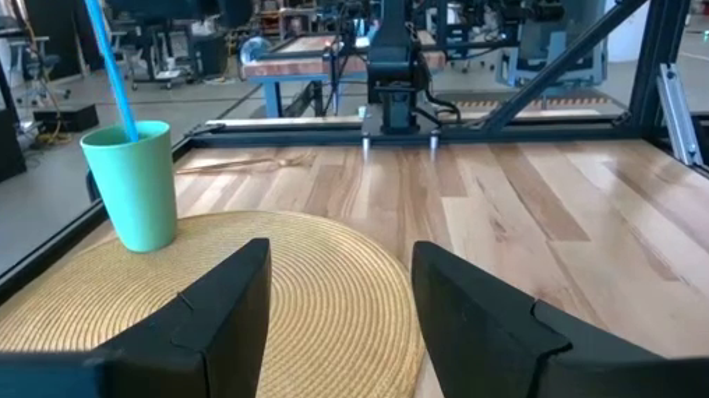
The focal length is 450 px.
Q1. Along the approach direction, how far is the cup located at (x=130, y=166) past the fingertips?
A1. 0.307 meters in the pointing direction.

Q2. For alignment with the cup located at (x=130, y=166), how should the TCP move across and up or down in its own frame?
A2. Shift 0.179 meters left and 0.072 meters down.

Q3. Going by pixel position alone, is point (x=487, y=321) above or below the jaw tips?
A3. In the photo, point (x=487, y=321) is below the jaw tips.

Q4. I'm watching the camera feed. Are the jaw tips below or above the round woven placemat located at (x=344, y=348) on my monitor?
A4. In the photo, the jaw tips are above the round woven placemat located at (x=344, y=348).

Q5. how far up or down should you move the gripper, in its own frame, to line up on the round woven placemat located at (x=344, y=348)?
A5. About 0.166 meters down.

